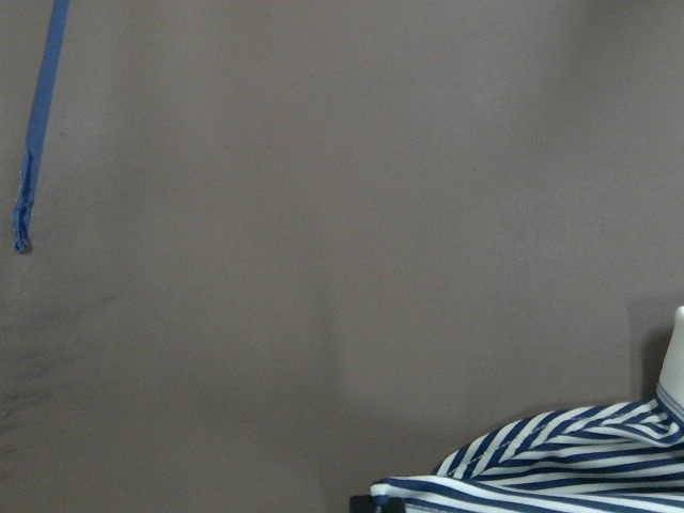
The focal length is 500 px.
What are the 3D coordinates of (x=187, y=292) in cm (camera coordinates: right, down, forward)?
(-7.4, 1.6, 23.6)

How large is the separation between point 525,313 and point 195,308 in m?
0.155

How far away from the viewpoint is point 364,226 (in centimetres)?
24.7

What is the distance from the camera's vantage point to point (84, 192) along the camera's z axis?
254 millimetres

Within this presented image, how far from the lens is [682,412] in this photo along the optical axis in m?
0.202

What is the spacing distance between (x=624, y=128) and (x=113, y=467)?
30.0 cm

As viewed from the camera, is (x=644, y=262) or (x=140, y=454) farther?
(x=644, y=262)

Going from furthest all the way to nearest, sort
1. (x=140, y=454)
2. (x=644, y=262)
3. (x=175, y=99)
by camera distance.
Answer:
(x=175, y=99), (x=644, y=262), (x=140, y=454)

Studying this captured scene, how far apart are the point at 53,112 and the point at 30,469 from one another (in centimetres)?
18.1

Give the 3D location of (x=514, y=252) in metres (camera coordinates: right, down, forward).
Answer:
(0.084, -0.003, 0.242)

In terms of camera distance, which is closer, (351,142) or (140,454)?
(140,454)

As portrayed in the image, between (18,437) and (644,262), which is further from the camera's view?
(644,262)

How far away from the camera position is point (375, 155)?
260mm

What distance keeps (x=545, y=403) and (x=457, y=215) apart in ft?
0.315

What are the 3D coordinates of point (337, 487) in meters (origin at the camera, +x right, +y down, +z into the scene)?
(-0.002, 0.096, 0.208)

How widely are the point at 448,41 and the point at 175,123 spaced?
0.161 meters

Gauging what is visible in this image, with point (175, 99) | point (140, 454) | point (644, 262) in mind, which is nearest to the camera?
point (140, 454)

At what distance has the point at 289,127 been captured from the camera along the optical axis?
26.7 cm

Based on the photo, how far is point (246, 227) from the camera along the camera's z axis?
247mm

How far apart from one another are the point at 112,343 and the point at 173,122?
0.120 meters

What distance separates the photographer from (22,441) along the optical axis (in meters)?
0.214

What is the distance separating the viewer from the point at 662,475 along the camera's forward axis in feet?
0.656

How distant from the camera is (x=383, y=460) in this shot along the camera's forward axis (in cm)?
21.1
